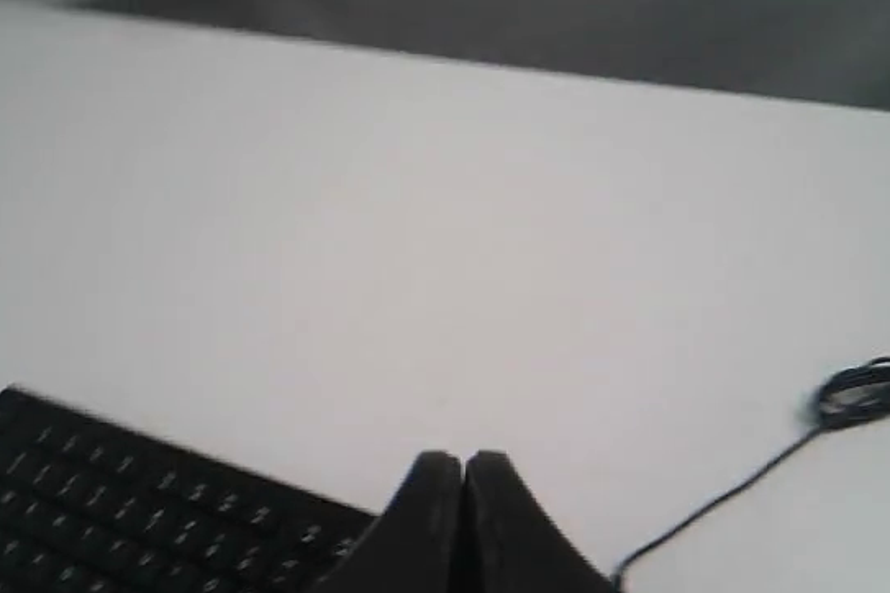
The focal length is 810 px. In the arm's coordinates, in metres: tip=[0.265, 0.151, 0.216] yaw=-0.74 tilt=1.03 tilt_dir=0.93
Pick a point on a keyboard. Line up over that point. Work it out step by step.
Keyboard: pixel (100, 556)
Where the gripper would land: below the image
Error right in the image: about -0.199 m
Error up in the image: about 0.102 m
Image right, in the arm's axes = (cos(yaw), sin(yaw)) = (cos(-0.74), sin(-0.74)) = (0.738, -0.674)
Image up, in the arm's axes = (-sin(yaw), cos(yaw)) = (0.674, 0.738)
Move = error right * image right + error up * image up = -0.199 * (0.738, -0.674) + 0.102 * (0.674, 0.738) = (-0.078, 0.209) m
Target = tip + move = (0.265, 0.151) + (-0.078, 0.209) = (0.187, 0.360) m
Length of the move = sqrt((-0.078)^2 + 0.209^2) = 0.223 m
Lined up to begin with (within 0.02 m)? 0.223 >= 0.02, so no
